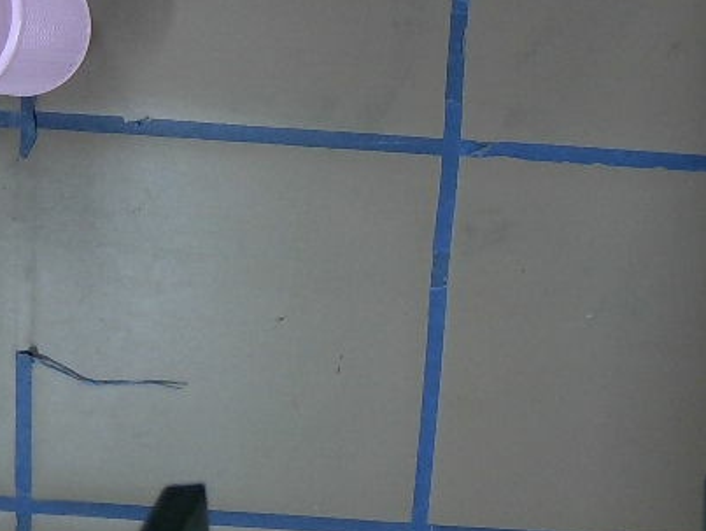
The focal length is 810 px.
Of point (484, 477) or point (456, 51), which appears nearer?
point (456, 51)

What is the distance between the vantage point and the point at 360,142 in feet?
1.53

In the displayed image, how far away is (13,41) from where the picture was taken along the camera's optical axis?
14.63 inches

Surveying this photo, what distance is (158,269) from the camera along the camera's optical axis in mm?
491

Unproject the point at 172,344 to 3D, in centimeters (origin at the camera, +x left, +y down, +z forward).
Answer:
(10.8, 4.7, 50.0)

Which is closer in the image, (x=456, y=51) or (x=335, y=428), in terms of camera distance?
(x=456, y=51)

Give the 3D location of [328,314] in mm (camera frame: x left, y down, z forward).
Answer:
(14, 29, 491)

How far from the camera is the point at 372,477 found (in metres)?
0.51

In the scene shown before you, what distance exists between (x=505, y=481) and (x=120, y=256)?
27.1 centimetres

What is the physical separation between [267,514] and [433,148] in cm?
24.9

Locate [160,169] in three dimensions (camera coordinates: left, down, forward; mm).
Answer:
(113, -57, 478)

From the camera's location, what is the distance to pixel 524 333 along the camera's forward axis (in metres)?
0.49

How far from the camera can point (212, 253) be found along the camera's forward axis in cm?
48.7

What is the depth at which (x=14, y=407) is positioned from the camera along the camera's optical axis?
0.52 metres

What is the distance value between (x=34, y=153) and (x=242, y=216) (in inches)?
4.98

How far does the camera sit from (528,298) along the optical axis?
48.2 centimetres

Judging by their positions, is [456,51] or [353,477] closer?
[456,51]

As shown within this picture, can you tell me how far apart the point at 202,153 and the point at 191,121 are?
0.02 metres

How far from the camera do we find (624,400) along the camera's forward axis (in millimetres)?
492

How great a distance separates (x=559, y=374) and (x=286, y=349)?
0.17 meters

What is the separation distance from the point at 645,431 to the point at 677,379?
0.04 meters
